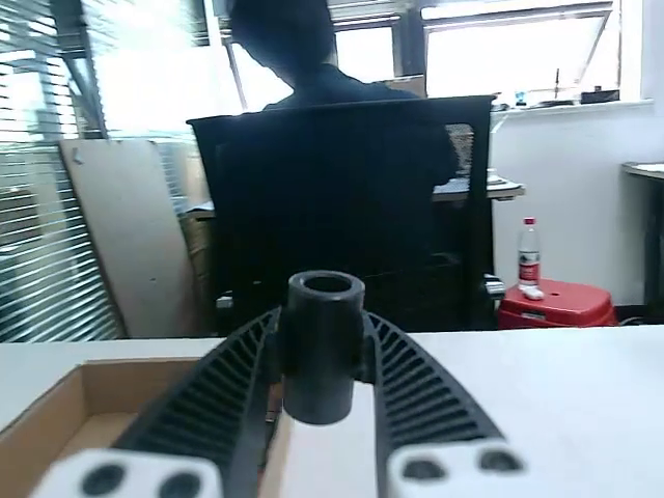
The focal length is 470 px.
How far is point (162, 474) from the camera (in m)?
0.072
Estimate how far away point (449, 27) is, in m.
2.002
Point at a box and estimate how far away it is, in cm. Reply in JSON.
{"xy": [62, 416], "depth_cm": 29.3}
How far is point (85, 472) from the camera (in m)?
0.072
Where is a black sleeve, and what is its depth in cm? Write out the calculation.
Position in the image: (324, 348)
Edges: (321, 270), (321, 424)
Apparent size = 424 − 270 = 154 px
True size ≈ 4.1 cm
Distance from the camera = focal length × true size ÷ apparent size = 470 × 4.1 ÷ 154 = 12.5 cm
